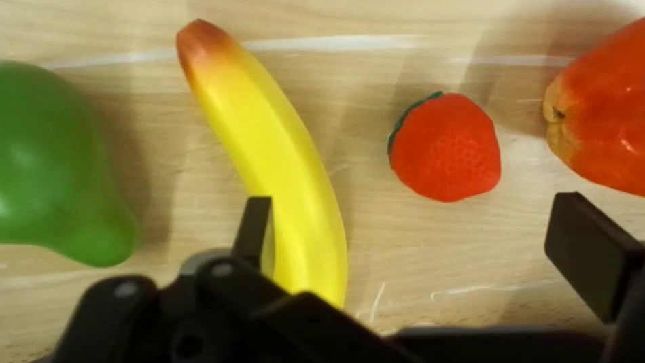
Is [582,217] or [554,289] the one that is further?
[554,289]

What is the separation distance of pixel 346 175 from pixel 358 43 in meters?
0.061

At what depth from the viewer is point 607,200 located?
251 mm

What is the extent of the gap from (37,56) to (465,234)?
0.213 m

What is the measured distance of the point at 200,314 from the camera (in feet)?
0.340

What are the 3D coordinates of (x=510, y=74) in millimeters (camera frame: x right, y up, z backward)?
(87, 49, -229)

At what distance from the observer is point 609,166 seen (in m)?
0.193

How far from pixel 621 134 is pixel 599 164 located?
1.6 cm

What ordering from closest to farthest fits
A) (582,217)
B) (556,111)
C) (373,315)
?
(582,217) < (556,111) < (373,315)

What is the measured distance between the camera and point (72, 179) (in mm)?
183

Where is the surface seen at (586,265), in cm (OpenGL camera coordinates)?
(7.2, -2.3, -13.3)

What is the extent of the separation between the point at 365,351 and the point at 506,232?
196mm

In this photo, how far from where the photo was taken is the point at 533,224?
253 mm

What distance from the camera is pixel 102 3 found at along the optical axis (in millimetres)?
213

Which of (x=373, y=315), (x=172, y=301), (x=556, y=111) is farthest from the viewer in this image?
(x=373, y=315)

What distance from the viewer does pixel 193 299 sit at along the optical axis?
108mm

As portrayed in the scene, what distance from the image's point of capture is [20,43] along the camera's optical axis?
21.6 cm

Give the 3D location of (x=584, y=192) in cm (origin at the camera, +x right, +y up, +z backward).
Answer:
(13.3, -0.5, -25.0)

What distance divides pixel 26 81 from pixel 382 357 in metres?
0.161

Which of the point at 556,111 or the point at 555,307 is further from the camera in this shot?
the point at 555,307

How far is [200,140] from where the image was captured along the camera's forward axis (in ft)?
0.761

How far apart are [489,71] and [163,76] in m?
0.146
